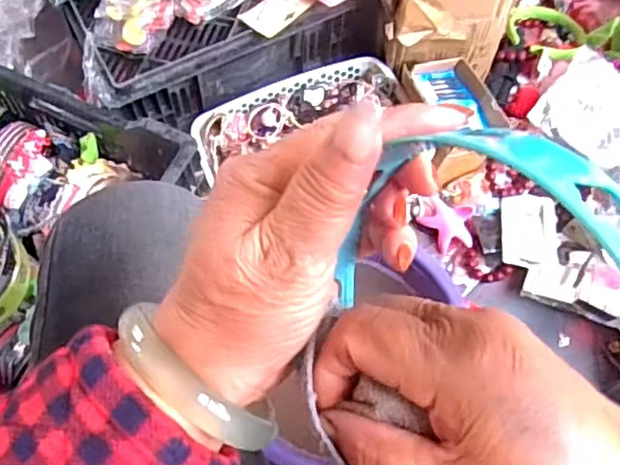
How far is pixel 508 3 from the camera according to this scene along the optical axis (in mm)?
792

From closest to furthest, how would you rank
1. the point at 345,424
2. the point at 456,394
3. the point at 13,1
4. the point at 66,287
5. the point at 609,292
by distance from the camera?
the point at 456,394 → the point at 345,424 → the point at 66,287 → the point at 609,292 → the point at 13,1

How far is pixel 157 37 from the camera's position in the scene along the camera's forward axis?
776 mm

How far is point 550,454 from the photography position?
7.57 inches

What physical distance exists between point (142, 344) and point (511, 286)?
70.4 cm

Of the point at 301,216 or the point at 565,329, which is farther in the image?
the point at 565,329

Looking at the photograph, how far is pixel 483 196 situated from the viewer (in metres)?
0.891

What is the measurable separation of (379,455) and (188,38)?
2.299ft

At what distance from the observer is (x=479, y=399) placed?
0.195 metres

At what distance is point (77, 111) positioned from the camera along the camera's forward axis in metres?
0.721

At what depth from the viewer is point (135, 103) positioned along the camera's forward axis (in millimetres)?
793

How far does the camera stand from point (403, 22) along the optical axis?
2.588 feet

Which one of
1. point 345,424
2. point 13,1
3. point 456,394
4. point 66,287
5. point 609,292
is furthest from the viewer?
point 13,1

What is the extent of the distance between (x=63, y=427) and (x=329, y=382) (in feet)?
0.309

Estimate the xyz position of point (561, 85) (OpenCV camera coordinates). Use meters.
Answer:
(0.356, -0.209, 0.914)

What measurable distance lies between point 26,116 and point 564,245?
2.420 ft

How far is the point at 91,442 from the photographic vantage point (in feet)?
0.679

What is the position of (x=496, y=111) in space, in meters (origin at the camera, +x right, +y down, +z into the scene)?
(0.248, -0.163, 0.854)

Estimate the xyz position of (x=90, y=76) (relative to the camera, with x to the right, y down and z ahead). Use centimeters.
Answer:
(-27.3, -19.4, 75.7)

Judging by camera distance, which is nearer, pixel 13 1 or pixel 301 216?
pixel 301 216

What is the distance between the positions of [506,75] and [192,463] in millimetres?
870

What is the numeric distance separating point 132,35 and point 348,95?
305 millimetres

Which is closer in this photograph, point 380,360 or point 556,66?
point 380,360
